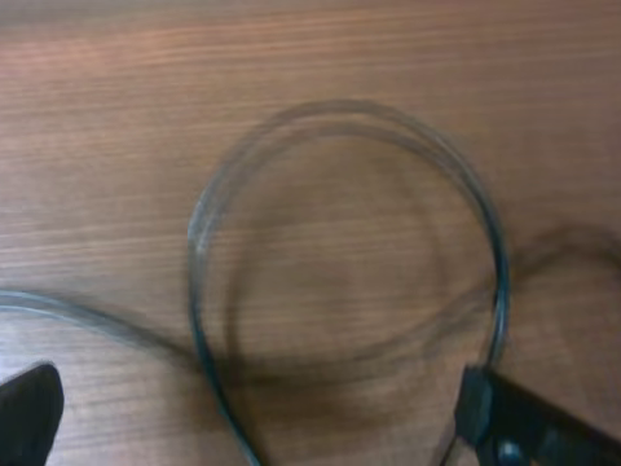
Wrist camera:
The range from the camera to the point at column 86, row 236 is 13.1 centimeters.
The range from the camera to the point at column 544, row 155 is 16.6 centimeters.
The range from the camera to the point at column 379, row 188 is 15.2 centimeters.
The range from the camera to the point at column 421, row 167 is 15.7 centimeters.
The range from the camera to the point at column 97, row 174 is 13.8 centimeters.
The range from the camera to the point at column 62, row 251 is 12.8 centimeters.
